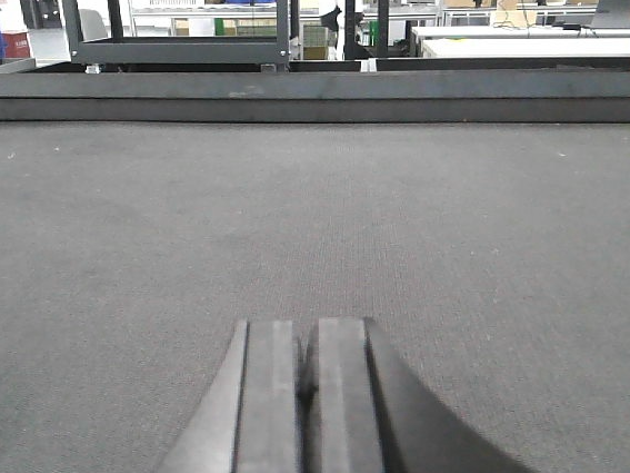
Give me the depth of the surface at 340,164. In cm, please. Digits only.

72.7

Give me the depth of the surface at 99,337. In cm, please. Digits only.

38.5

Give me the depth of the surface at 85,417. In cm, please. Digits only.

31.6

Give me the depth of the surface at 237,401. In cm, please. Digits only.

8.8

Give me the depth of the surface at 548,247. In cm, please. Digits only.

50.2

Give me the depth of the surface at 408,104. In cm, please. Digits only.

89.7

